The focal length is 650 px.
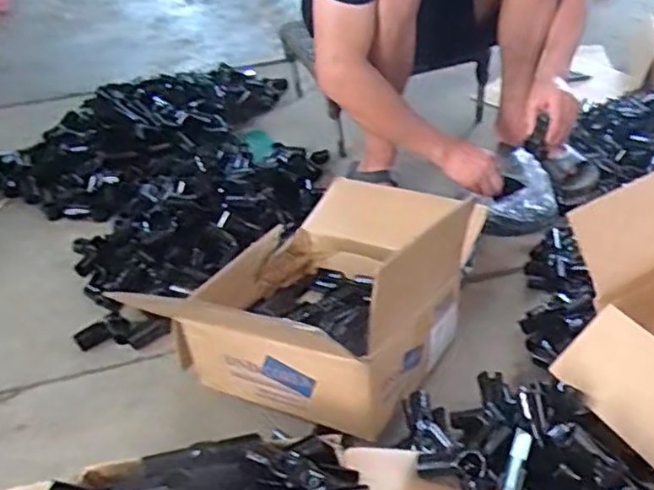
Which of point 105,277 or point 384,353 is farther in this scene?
point 105,277

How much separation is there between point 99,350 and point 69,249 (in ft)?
0.996

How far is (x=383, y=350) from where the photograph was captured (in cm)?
84.2

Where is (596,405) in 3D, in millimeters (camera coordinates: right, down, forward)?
(357, 213, 821)

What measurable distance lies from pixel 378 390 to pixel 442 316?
0.180 m

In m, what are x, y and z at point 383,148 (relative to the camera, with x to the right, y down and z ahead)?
(0.125, -0.207, 1.403)

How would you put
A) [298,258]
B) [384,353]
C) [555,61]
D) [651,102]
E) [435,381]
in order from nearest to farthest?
[384,353] → [435,381] → [298,258] → [555,61] → [651,102]

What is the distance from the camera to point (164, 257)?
3.984 feet

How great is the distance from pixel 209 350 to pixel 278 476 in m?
0.272

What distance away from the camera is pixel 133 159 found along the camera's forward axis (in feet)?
5.345

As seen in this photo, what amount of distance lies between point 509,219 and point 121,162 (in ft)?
3.011

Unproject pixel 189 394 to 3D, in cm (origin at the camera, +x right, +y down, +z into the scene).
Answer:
(-21.1, 23.6, 106.8)

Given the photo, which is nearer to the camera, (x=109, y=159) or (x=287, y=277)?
(x=287, y=277)

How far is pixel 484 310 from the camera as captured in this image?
1119mm

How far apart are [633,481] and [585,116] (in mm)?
1060

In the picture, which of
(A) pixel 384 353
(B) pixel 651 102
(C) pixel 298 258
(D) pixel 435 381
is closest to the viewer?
(A) pixel 384 353

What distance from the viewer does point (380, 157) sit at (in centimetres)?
141.3

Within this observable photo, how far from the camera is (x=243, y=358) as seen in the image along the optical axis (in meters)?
0.934

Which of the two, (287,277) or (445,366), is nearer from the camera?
(445,366)

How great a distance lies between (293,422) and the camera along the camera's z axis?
0.985 metres

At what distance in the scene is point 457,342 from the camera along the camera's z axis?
1.064 m

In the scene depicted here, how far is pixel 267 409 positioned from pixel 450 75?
3.176ft

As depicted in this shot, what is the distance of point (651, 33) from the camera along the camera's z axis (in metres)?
1.683
